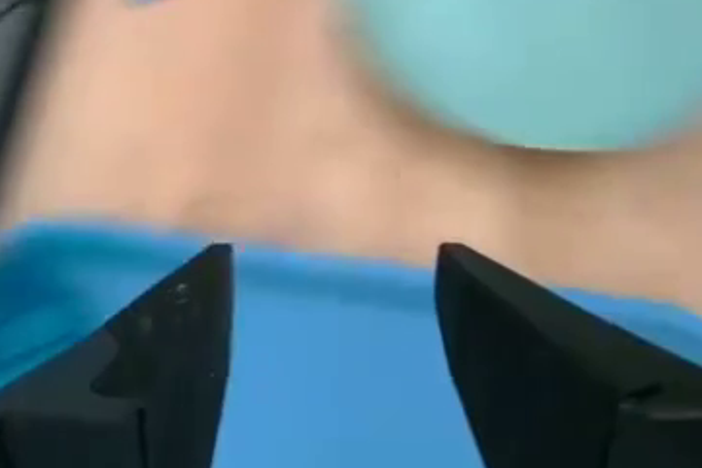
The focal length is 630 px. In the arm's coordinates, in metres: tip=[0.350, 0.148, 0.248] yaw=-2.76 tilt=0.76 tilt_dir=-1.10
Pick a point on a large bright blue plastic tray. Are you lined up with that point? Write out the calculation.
Large bright blue plastic tray: at (347, 441)
Going straight down, the gripper lands at: (340, 392)
Offset right in the image ~ 0.003 m
Offset up in the image ~ -0.025 m
Image right, in the arm's axes = (cos(yaw), sin(yaw)) = (cos(-2.76), sin(-2.76)) = (-0.928, -0.372)
Image up, in the arm's axes = (-sin(yaw), cos(yaw)) = (0.372, -0.928)
Move = offset right * image right + offset up * image up = 0.003 * (-0.928, -0.372) + (-0.025) * (0.372, -0.928) = (-0.012, 0.022) m
Target = tip + move = (0.350, 0.148) + (-0.012, 0.022) = (0.338, 0.170) m
Distance to move = sqrt((-0.012)**2 + 0.022**2) = 0.025 m
Lined up (within 0.02 m)? 0.025 >= 0.02, so no
